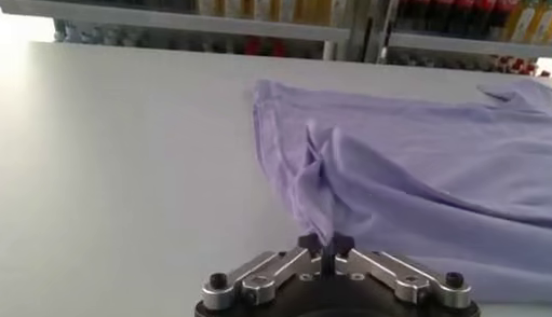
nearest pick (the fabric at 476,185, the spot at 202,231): the spot at 202,231
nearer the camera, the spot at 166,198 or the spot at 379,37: the spot at 166,198
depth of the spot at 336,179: 26.7 cm
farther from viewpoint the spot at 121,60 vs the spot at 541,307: the spot at 121,60
